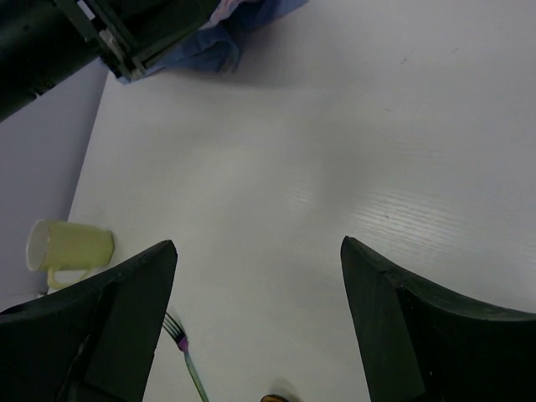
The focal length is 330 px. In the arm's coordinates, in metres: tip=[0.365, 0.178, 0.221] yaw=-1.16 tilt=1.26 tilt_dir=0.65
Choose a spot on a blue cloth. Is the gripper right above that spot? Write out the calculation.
Blue cloth: pixel (220, 50)
Where the gripper would land: (391, 274)
Error right in the picture ≈ -0.197 m
Error up in the picture ≈ 0.329 m
Picture right, in the arm's axes = (cos(yaw), sin(yaw)) = (cos(-1.16), sin(-1.16)) = (0.399, -0.917)
Picture up, in the arm's axes = (-sin(yaw), cos(yaw)) = (0.917, 0.399)
Move = error right × picture right + error up × picture up = -0.197 × (0.399, -0.917) + 0.329 × (0.917, 0.399) = (0.223, 0.312) m
New position = tip + move = (0.365, 0.178) + (0.223, 0.312) = (0.588, 0.490) m
Length of the move = √(0.223² + 0.312²) = 0.384 m
Lined up (within 0.02 m)? 0.384 ≥ 0.02, so no
